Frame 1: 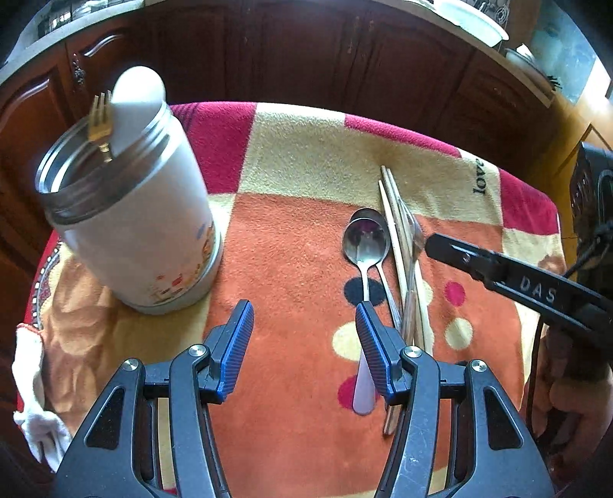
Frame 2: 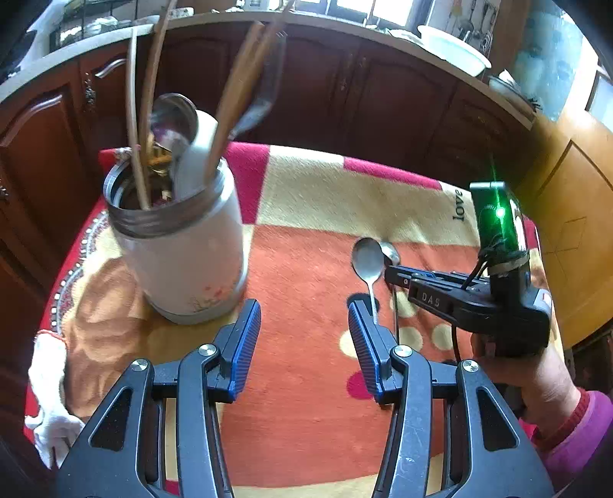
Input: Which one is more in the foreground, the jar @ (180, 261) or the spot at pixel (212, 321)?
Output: The jar @ (180, 261)
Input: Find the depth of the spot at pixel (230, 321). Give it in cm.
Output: 19.6 centimeters
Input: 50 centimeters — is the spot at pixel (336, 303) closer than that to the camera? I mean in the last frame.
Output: Yes
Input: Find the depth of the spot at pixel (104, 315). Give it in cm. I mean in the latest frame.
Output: 16.9 centimeters
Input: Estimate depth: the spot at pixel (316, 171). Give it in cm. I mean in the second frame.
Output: 27.8 centimeters
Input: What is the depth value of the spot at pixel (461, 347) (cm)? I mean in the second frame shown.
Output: 21.2 centimeters
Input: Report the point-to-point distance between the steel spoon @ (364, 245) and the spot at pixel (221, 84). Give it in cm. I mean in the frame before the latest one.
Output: 90.3 centimeters
